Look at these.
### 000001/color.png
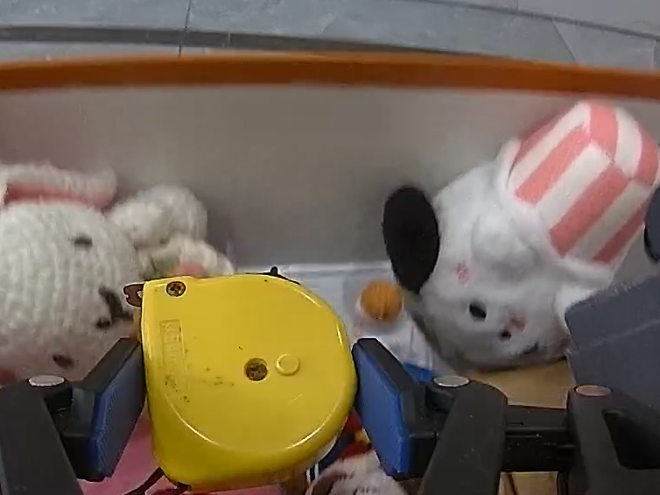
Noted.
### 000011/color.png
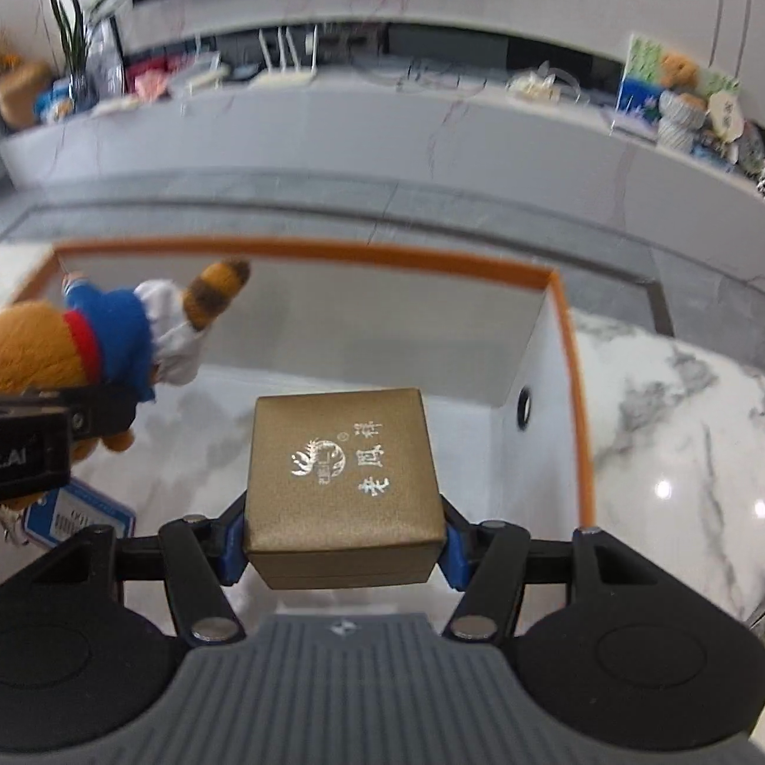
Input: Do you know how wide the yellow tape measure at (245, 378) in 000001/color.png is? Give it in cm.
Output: 4.1
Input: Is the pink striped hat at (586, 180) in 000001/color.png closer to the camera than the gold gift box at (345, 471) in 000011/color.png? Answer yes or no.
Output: no
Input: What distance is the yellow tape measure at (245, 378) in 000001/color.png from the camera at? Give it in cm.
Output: 12.5
